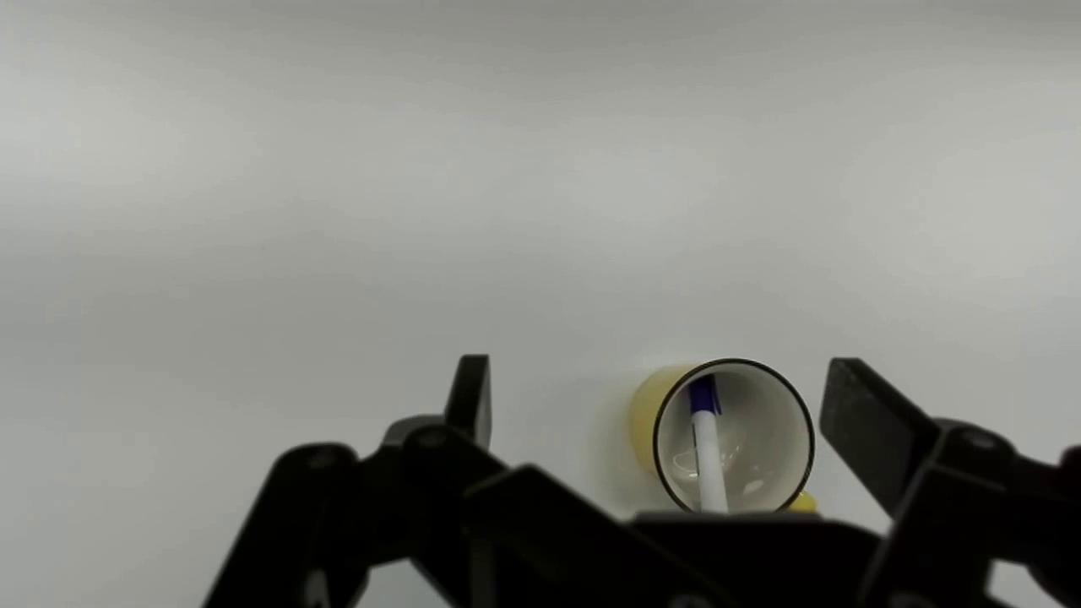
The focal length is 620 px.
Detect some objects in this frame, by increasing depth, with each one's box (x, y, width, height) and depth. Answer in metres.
yellow mug: [630, 358, 186, 155]; 0.381 m
white marker: [688, 375, 40, 138]; 0.396 m

